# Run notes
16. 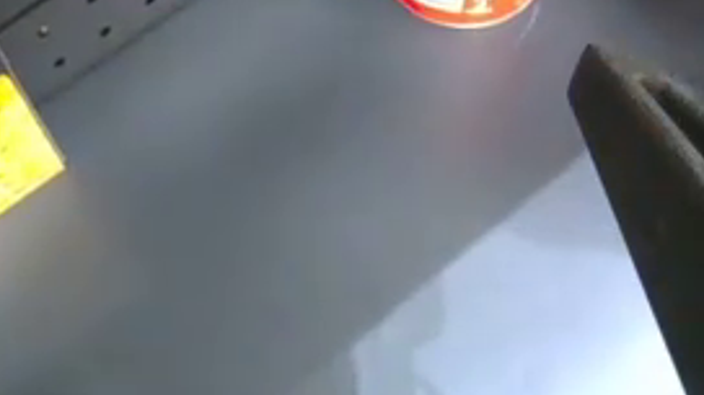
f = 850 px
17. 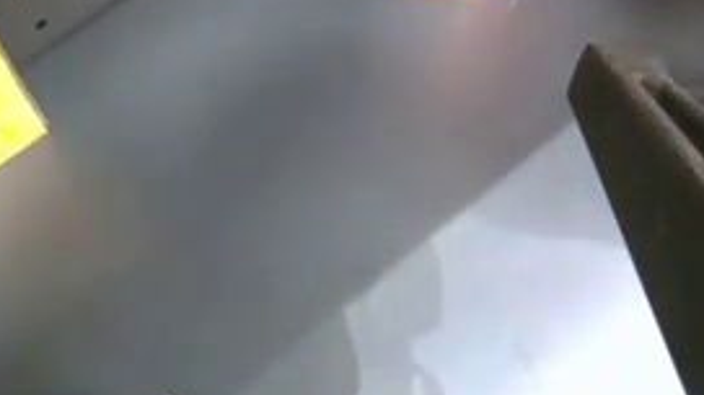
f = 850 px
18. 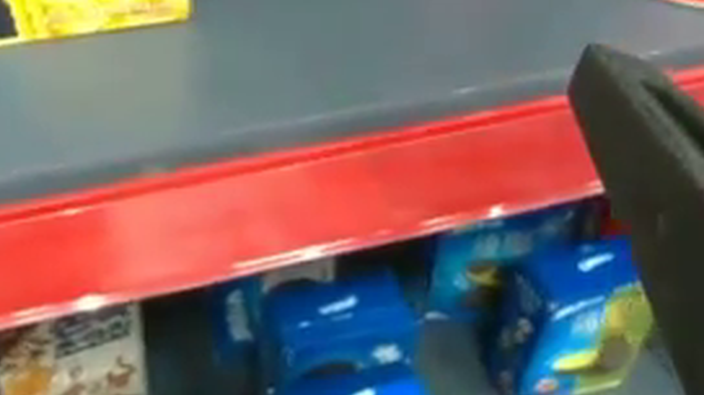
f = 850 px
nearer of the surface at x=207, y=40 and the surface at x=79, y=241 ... the surface at x=79, y=241
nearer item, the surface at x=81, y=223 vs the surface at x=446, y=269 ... the surface at x=81, y=223
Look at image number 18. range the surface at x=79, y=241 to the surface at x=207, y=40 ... 10.6cm
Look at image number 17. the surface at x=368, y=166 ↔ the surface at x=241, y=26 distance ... 8.3cm
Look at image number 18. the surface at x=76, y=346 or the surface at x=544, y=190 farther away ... the surface at x=76, y=346
